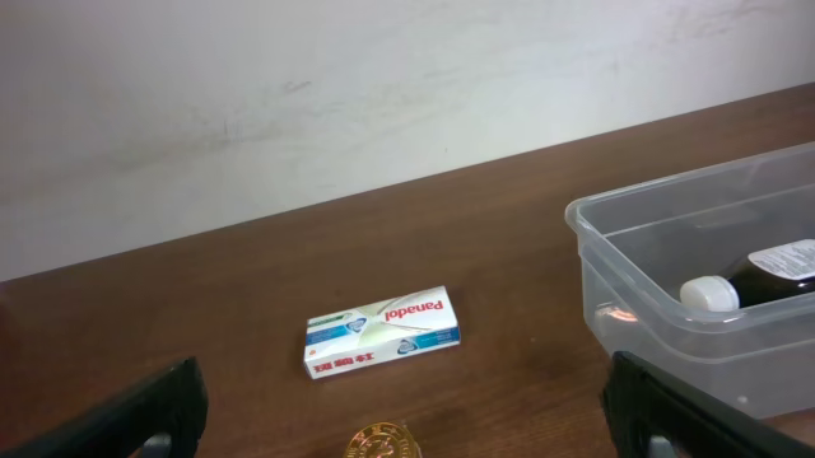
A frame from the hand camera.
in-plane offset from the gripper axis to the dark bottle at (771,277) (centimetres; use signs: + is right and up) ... +24.6, -7.9
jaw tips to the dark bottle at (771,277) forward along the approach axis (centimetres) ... 16.5
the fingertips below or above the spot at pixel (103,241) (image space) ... below
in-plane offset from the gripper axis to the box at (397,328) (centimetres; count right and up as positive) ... -0.9, -14.1
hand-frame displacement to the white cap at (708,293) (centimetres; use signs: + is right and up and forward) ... +20.6, -9.1, +16.4
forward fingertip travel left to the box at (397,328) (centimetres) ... 18.8
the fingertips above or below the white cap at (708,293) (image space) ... below
